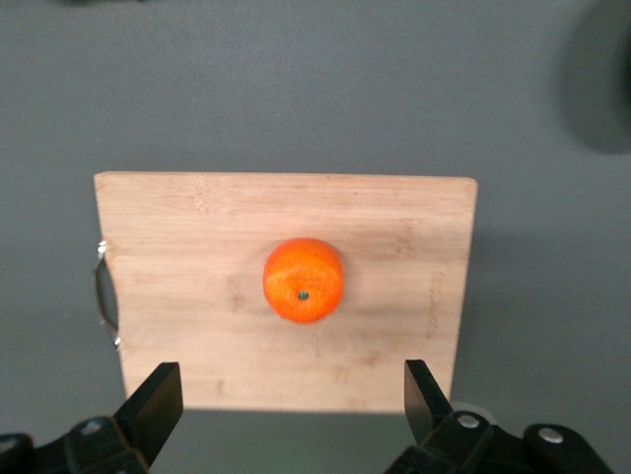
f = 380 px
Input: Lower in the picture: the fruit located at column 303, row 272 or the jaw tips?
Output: The jaw tips are lower in the picture.
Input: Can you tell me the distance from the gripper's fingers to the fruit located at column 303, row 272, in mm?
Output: Around 135 mm, I'd say.
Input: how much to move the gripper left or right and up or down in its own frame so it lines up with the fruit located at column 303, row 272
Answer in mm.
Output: Move 2 mm left and 27 mm up.
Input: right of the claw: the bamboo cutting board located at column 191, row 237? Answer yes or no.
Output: no
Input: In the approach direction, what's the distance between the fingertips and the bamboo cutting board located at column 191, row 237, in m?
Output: 0.184 m ahead.
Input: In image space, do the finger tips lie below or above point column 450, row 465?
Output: The finger tips appear above point column 450, row 465 in the image.
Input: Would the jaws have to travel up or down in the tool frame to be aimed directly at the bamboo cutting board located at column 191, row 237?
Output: Move up.
